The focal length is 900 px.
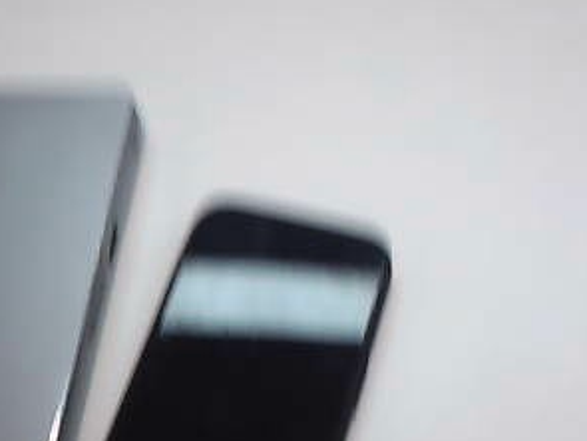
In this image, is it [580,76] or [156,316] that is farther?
[580,76]

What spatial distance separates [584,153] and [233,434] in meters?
0.17

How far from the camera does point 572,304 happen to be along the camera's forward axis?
324mm

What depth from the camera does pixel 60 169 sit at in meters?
0.36

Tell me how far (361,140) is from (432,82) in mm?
40

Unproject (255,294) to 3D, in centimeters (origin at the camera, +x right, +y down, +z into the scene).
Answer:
(-1.4, 2.8, 33.3)

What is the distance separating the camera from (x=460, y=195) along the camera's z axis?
351 mm

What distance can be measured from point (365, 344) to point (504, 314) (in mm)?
52

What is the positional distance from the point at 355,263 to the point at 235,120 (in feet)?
0.30

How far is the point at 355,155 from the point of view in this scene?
0.37 metres

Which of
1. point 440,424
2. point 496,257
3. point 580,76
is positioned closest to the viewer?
point 440,424

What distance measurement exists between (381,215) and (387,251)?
0.076 feet

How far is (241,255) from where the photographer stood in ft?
1.12

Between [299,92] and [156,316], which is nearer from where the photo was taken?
[156,316]

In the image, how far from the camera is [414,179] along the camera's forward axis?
358 millimetres

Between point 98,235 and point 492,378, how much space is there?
0.507 feet

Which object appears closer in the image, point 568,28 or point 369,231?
point 369,231

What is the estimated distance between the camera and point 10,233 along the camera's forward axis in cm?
35.1

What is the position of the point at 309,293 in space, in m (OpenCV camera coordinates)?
(0.006, 0.027, 0.330)

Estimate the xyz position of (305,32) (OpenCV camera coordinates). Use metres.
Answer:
(0.005, -0.083, 0.402)

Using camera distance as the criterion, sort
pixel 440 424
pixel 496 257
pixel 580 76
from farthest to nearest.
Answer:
pixel 580 76 → pixel 496 257 → pixel 440 424

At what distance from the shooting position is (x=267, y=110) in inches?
15.17

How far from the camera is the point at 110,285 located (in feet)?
1.14
